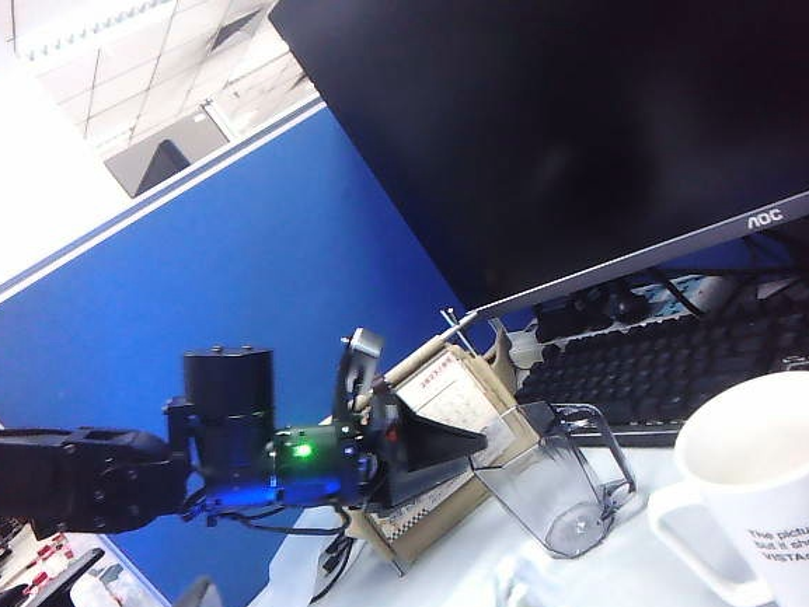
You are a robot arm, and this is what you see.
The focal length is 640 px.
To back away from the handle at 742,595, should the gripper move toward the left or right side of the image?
left
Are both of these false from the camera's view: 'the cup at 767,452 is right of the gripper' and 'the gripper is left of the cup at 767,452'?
no
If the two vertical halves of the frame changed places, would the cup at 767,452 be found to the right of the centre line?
no
